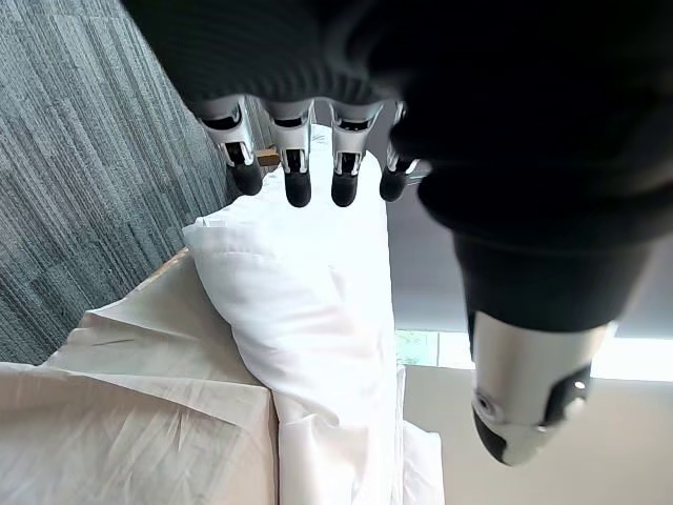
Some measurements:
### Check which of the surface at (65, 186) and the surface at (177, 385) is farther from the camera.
the surface at (65, 186)

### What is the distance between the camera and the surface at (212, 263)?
18 inches

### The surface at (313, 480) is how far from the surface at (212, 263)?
12 inches

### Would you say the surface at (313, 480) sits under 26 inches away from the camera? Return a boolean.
true

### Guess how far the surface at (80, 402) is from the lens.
13 inches

